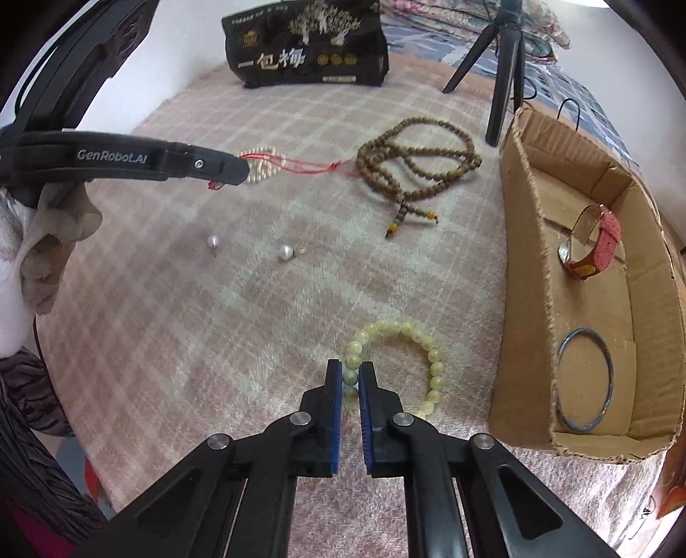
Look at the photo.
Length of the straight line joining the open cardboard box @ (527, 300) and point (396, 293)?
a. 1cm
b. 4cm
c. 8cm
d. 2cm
c
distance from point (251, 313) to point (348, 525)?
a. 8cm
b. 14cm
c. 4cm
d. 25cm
b
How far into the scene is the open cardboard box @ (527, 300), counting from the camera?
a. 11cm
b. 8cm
a
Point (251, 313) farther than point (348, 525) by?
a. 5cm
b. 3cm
a
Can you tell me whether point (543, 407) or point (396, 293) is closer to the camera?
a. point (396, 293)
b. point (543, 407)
b
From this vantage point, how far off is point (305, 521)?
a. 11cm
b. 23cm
a
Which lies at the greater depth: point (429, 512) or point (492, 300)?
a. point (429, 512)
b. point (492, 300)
b
